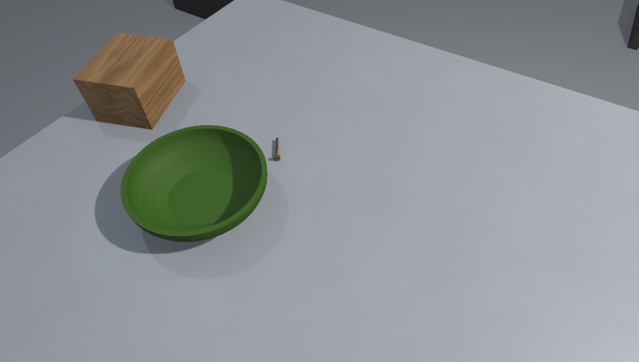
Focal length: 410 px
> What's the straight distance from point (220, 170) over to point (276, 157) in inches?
2
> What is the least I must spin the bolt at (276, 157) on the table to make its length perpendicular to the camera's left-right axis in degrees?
2
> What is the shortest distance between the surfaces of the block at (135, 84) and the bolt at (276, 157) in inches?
5
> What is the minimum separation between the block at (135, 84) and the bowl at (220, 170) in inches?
2
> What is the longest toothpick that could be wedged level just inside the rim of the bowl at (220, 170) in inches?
4
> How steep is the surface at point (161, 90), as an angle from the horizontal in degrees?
90
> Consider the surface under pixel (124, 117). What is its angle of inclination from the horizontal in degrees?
90
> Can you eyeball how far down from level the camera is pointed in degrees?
51
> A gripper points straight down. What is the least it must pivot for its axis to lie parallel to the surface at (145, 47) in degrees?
90
